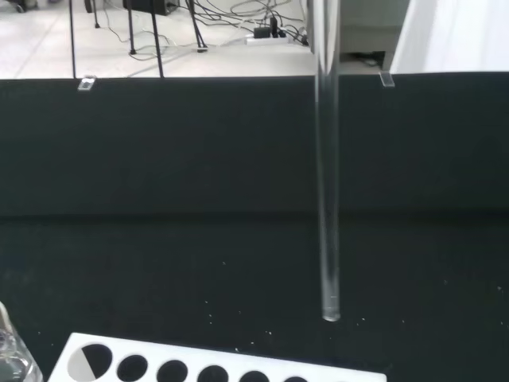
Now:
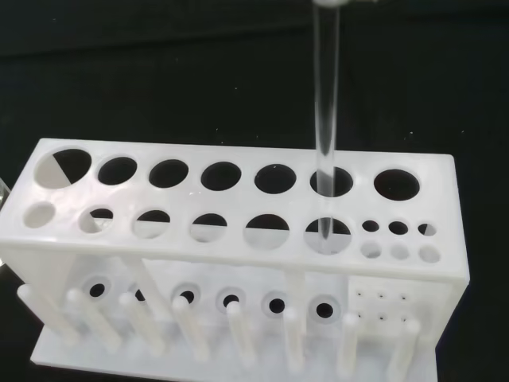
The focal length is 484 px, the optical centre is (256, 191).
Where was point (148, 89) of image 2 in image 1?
[150, 259]
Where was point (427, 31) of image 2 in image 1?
[378, 225]
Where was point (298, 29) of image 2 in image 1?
[277, 212]
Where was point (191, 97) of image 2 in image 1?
[185, 269]
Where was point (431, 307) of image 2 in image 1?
out of view
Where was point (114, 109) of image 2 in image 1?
[121, 276]
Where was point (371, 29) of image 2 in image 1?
[334, 218]
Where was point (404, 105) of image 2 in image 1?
[358, 292]
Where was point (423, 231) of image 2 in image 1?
out of view
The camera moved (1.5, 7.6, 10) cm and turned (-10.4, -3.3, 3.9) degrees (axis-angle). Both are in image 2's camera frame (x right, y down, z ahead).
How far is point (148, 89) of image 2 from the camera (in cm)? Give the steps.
Same point in image 1: (150, 259)
Lens distortion: small
Without the rotation = (150, 259) rotated by (10.4, 3.3, -3.9) degrees = (182, 176)
Disparity in y = 176 - 89 = 87 px
Pixels from centre = 176 - 191 = -15 px
Depth = (focal length · move down - pixels from centre · move ahead) / disparity = (484 · 7.6 - (-15) · 10) / 87 = (3678.4 - (-150)) / 87 = 3828.4 / 87 = 44.0 cm
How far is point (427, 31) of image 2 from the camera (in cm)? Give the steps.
Same point in image 1: (378, 225)
Lens distortion: small
Without the rotation = (378, 225) rotated by (10.4, 3.3, -3.9) degrees = (408, 127)
Disparity in y = 127 - 31 = 96 px
Pixels from centre = 127 - 191 = -64 px
Depth = (focal length · move down - pixels from centre · move ahead) / disparity = (484 · 7.6 - (-64) · 10) / 96 = (3678.4 - (-640)) / 96 = 4318.4 / 96 = 45.0 cm
